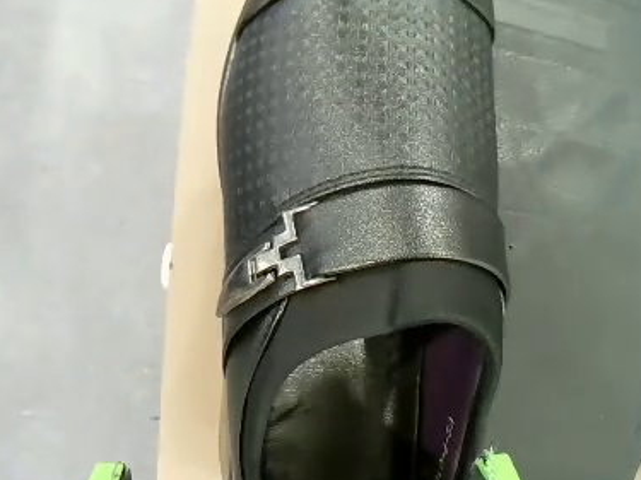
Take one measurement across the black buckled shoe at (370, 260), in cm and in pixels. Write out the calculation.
Real span ≈ 8.1 cm
Opposite edges: (226, 260), (505, 260)
Apparent span = 505 - 226 = 279 px
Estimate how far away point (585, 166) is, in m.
0.23
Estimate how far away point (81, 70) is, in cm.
113.8
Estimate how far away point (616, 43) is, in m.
0.22
